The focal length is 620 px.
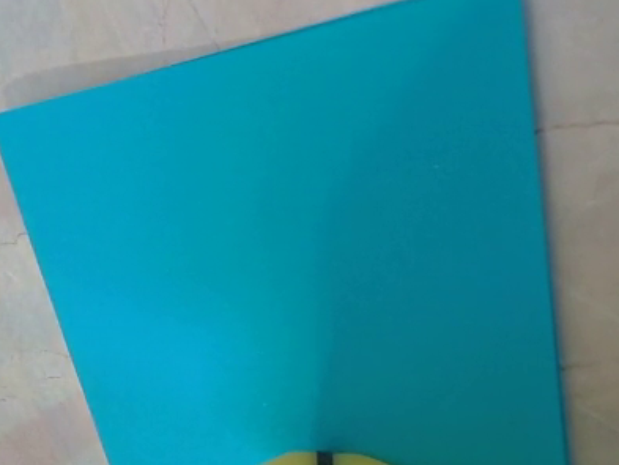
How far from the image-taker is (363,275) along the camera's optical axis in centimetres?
7.5

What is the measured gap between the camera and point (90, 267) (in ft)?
0.348

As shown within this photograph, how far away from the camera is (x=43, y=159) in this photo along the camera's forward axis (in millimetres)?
104

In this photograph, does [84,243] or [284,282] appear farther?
[84,243]

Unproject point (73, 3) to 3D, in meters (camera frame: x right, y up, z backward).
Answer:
(-0.035, 0.034, -0.094)

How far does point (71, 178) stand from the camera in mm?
101

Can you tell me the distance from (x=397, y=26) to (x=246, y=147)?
0.025 metres

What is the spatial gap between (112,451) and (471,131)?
0.100 metres

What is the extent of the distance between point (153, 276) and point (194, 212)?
0.053 feet

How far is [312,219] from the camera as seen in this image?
0.076 metres

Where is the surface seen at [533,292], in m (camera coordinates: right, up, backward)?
(0.023, -0.006, -0.063)

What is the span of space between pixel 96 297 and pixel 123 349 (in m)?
0.010

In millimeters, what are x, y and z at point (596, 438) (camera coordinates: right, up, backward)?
(31, -22, -64)

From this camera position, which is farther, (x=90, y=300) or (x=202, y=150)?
(x=90, y=300)

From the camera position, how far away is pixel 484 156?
0.061 metres

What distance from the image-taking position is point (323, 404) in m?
0.086

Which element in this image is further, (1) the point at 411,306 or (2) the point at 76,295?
(2) the point at 76,295

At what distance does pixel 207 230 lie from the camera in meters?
0.087

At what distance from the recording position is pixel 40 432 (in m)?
0.154
